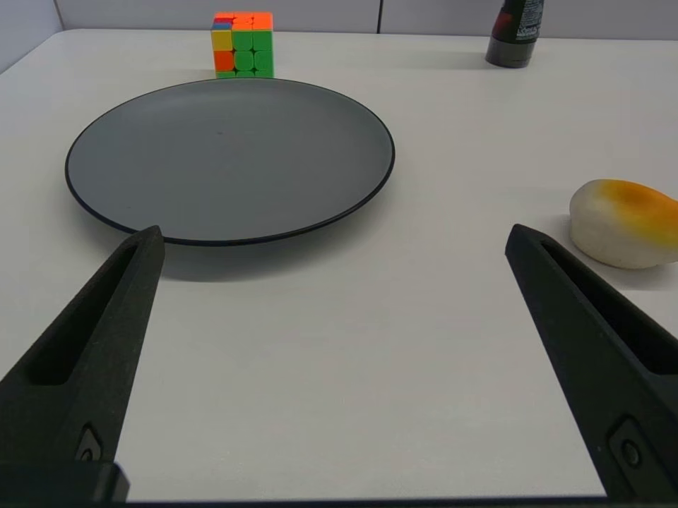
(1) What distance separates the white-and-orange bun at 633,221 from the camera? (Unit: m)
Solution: It's roughly 0.258 m from the lens.
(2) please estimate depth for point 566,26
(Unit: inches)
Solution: It's roughly 23.5 in from the lens.
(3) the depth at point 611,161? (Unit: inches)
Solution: That's 14.6 in.
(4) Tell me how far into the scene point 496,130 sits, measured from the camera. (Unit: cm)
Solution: Approximately 39.9 cm.
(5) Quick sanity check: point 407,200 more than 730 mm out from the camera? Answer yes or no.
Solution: no
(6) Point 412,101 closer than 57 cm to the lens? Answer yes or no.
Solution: yes
